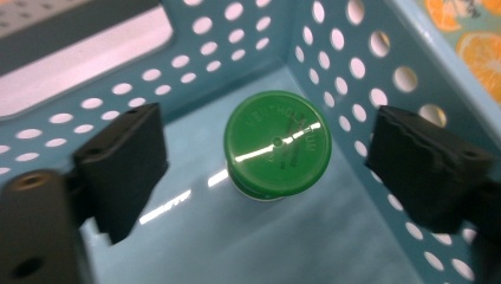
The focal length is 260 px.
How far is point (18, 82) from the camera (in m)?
0.155
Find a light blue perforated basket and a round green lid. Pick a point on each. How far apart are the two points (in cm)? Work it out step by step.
Light blue perforated basket: pixel (359, 55), depth ≈ 9.9 cm
Round green lid: pixel (277, 135), depth ≈ 9.4 cm
Gap in the image plane ≈ 4.5 cm
Depth gap = 9.9 - 9.4 = 0.5 cm
Straight-line distance = sqrt(gap in the image plane^2 + depth gap^2) = sqrt(4.5^2 + 0.5^2) = 4.5 cm
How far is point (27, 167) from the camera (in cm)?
13.0
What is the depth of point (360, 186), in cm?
14.2
